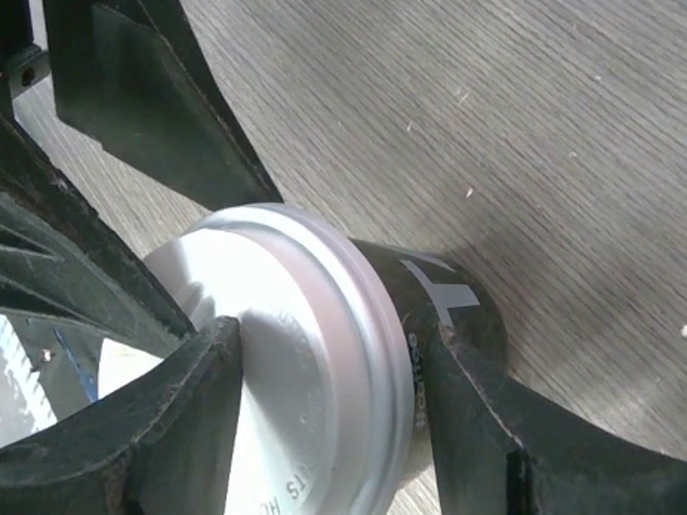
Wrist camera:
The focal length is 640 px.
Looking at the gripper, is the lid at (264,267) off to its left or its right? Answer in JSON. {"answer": "left"}
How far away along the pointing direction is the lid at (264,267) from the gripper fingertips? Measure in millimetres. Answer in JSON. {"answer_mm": 5}
